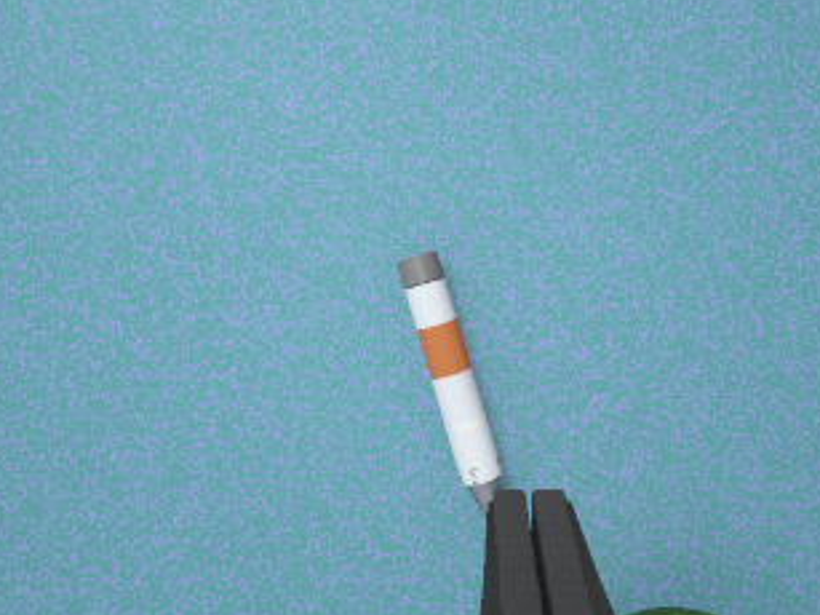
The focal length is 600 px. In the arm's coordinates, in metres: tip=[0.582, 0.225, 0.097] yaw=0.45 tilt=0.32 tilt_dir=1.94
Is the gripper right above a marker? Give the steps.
Marker: at (452, 375)
Where the gripper would land: (485, 385)
Error right in the image ≈ -0.013 m
Error up in the image ≈ 0.006 m
Image right, in the arm's axes = (cos(yaw), sin(yaw)) = (cos(0.45), sin(0.45)) = (0.900, 0.435)
Image up, in the arm's axes = (-sin(yaw), cos(yaw)) = (-0.435, 0.900)
Move = error right × image right + error up × image up = -0.013 × (0.900, 0.435) + 0.006 × (-0.435, 0.900) = (-0.014, 0.000) m
New position = tip + move = (0.582, 0.225) + (-0.014, 0.000) = (0.568, 0.225) m
Length of the move = √((-0.014)² + 0.000²) = 0.014 m
Lined up (within 0.02 m)? 0.014 < 0.02, so yes
